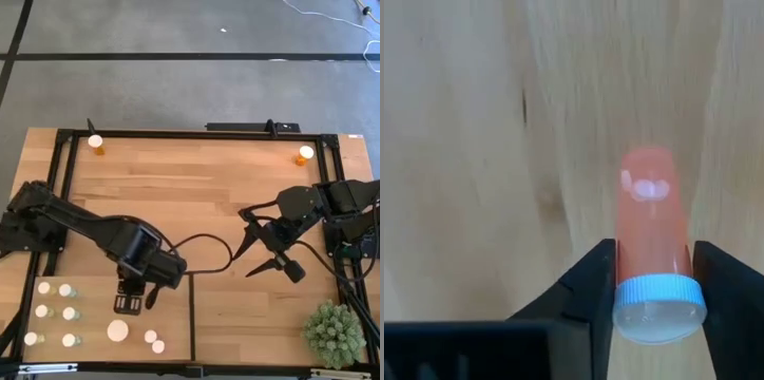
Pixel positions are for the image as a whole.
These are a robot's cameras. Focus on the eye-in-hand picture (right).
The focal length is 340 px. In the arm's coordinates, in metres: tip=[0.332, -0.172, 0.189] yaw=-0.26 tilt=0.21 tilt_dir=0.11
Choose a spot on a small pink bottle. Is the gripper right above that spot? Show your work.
Small pink bottle: at (652, 237)
Spot straight below the gripper: (656, 252)
Error right in the picture ≈ -0.004 m
Error up in the picture ≈ 0.009 m
Picture right, in the arm's axes = (cos(yaw), sin(yaw)) = (cos(-0.26), sin(-0.26)) = (0.966, -0.257)
Picture up, in the arm's axes = (-sin(yaw), cos(yaw)) = (0.257, 0.966)
Move = error right × picture right + error up × picture up = -0.004 × (0.966, -0.257) + 0.009 × (0.257, 0.966) = (-0.002, 0.010) m
Target = tip + move = (0.332, -0.172) + (-0.002, 0.010) = (0.330, -0.162) m
Length of the move = √((-0.002)² + 0.010²) = 0.010 m
Lined up (within 0.02 m)? 0.010 < 0.02, so yes
